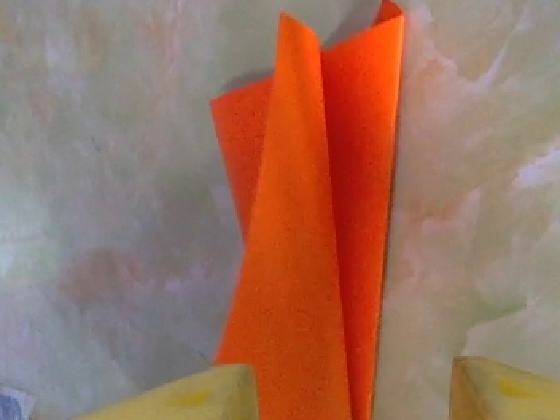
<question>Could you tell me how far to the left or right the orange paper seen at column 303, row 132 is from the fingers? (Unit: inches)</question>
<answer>Left by 0.5 inches.</answer>
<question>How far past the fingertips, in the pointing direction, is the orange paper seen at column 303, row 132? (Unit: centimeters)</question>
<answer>9.2 centimeters.</answer>
